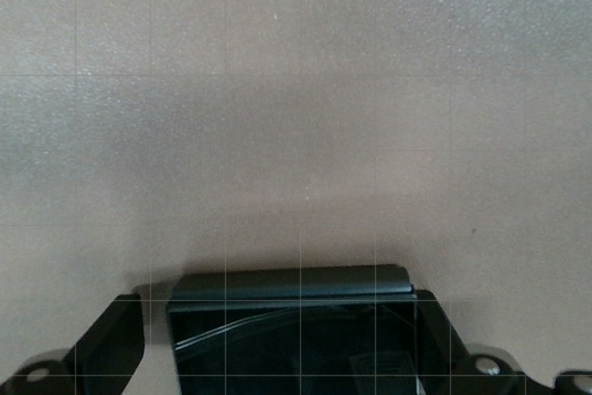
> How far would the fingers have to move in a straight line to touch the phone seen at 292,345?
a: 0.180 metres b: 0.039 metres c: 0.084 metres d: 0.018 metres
b
